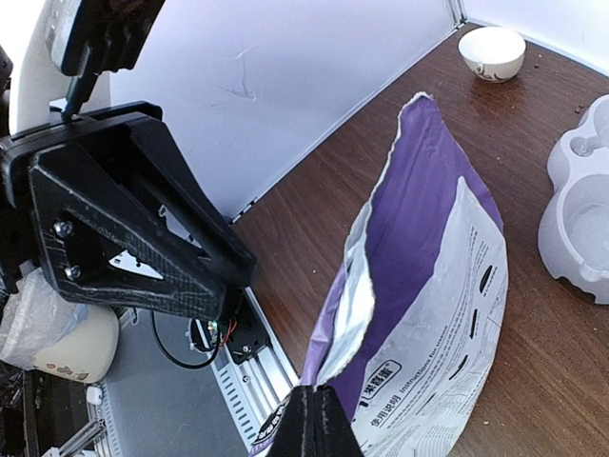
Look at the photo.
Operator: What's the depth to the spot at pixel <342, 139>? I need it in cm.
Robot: around 56.9 cm
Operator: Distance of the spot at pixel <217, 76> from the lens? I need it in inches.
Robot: around 19.2 in
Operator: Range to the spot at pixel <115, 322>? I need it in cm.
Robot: around 63.9 cm
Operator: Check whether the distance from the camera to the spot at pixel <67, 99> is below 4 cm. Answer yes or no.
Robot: no
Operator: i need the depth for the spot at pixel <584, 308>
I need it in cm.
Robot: around 26.4 cm
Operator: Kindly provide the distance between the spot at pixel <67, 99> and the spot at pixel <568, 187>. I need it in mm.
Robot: around 438 mm
